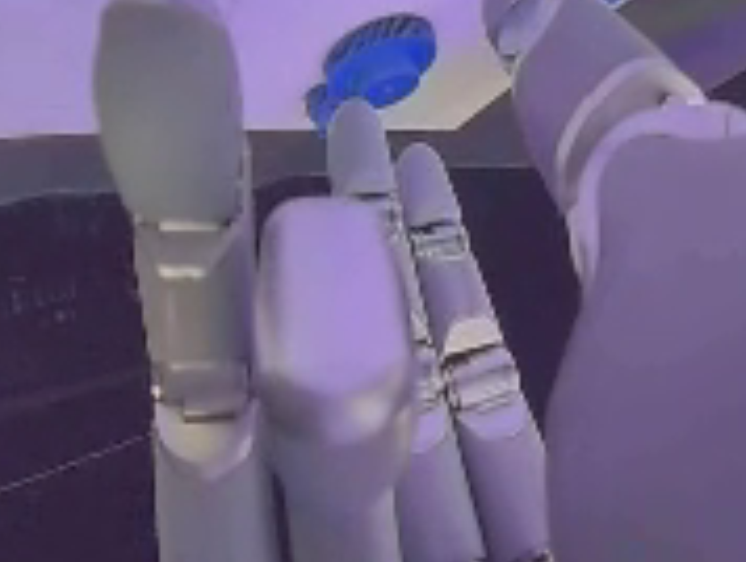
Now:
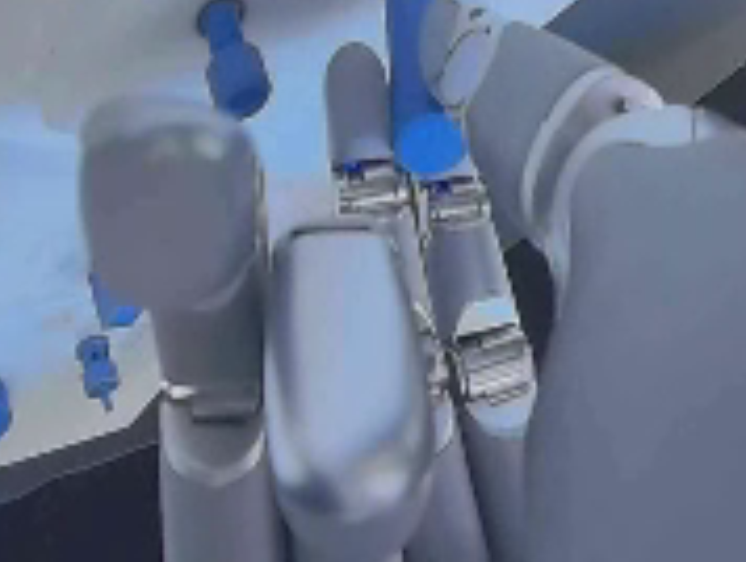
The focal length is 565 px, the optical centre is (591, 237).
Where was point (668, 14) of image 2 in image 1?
out of view
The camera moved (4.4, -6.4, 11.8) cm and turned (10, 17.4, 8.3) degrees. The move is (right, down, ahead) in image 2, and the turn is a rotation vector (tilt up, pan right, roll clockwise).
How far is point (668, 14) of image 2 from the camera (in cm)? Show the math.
Match in image 1: out of view, so can't triangulate
Depth by eye ≈ 33.5 cm
